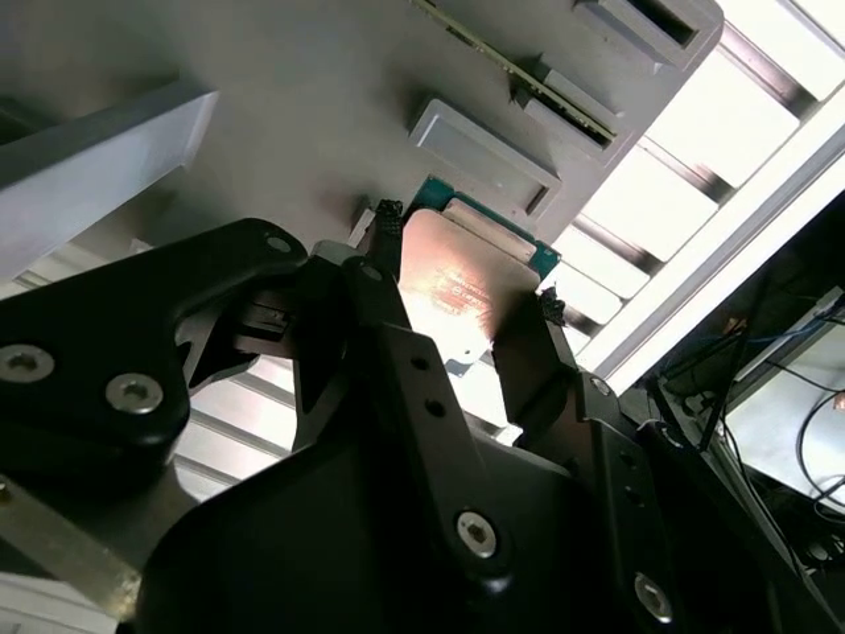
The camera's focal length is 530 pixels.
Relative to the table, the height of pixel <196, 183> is 0mm.
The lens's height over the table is 204mm.
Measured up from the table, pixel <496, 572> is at 171mm.
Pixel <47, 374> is 157mm above the table.
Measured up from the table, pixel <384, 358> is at 138mm.
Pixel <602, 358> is 0mm above the table.
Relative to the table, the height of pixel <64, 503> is 168mm.
